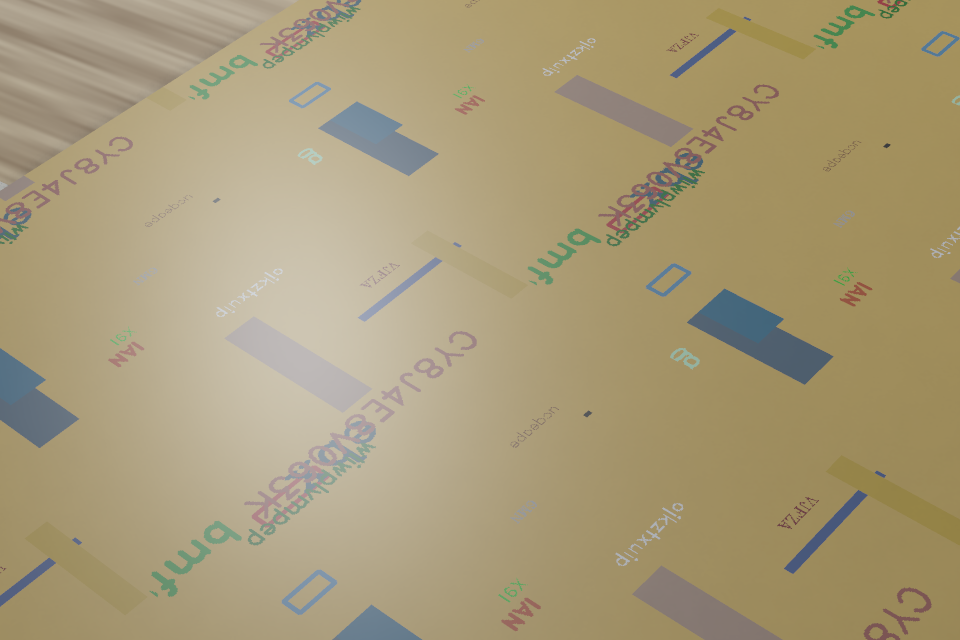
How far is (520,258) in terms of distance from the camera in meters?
0.339

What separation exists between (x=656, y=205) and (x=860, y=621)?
0.098 metres

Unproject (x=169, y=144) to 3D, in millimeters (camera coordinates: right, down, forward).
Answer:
(-59, -34, 369)

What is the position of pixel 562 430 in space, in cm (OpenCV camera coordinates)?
(1.3, 1.8, 30.8)

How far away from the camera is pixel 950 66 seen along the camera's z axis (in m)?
0.374

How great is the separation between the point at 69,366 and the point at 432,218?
2.76 inches

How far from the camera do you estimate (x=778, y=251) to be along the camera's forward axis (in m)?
0.337

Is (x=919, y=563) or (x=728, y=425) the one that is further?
(x=728, y=425)

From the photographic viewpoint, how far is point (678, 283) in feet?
1.090

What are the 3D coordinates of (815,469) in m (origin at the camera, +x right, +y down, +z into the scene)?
(0.052, 0.023, 0.299)

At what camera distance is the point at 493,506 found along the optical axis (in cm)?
29.7

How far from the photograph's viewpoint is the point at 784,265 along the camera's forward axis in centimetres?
33.4

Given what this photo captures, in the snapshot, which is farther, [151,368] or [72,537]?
[151,368]

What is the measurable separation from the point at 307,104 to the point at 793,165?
95 millimetres

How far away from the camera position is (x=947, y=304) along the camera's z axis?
32.5 centimetres

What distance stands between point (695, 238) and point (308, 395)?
75 millimetres

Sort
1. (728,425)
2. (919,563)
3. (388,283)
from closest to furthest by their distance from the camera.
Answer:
(919,563) < (728,425) < (388,283)

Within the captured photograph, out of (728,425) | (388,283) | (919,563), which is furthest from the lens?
(388,283)

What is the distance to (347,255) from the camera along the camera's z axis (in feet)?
1.123

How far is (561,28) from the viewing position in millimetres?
390

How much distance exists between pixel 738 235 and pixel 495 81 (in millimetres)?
65

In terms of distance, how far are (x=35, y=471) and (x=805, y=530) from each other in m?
0.122
